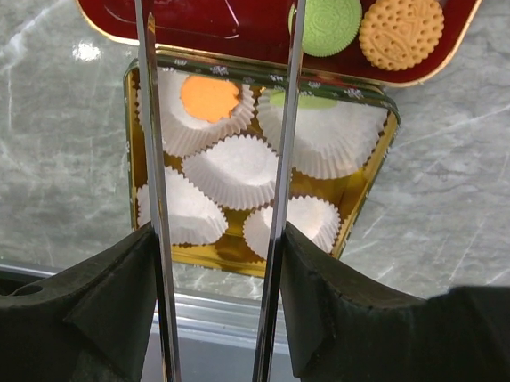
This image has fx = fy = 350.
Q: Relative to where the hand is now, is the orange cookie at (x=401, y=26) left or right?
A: right
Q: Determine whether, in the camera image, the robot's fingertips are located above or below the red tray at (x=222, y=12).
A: below
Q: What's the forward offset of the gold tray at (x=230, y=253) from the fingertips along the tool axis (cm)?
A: approximately 7.5 centimetres
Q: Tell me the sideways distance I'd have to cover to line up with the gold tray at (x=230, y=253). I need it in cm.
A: right 0.3 centimetres
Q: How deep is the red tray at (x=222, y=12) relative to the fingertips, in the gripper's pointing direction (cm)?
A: approximately 15.4 centimetres
